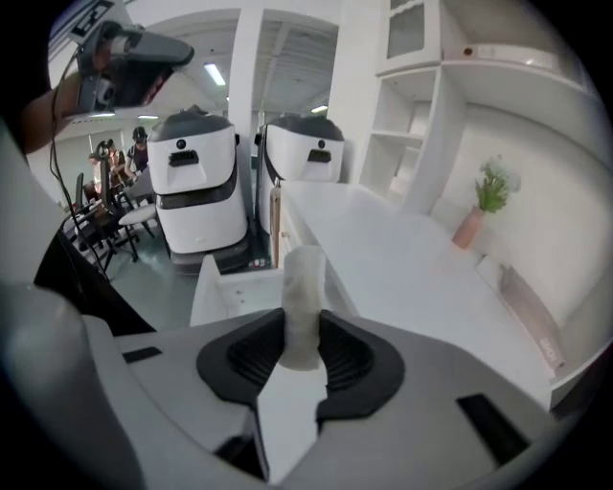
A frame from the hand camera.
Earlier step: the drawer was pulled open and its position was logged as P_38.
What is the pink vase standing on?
The white countertop
Compare the spot at pixel (x=194, y=189) with the spot at pixel (x=377, y=113): which one is closer to the camera?
the spot at pixel (x=377, y=113)
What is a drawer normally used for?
Storing things
How much greater is the camera distance to the spot at pixel (x=375, y=172) than to the spot at pixel (x=279, y=272)?
15.1 in
Taking depth into account, what's the distance between the spot at pixel (x=429, y=155) and the spot at pixel (x=194, y=189)?
42.2 in
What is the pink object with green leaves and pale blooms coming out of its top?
It is a vase holding flowers.
Which is nearer to the camera, would you say: the spot at pixel (x=381, y=212) or the open white drawer @ (x=225, y=286)?
the open white drawer @ (x=225, y=286)
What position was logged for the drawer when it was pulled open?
P_38
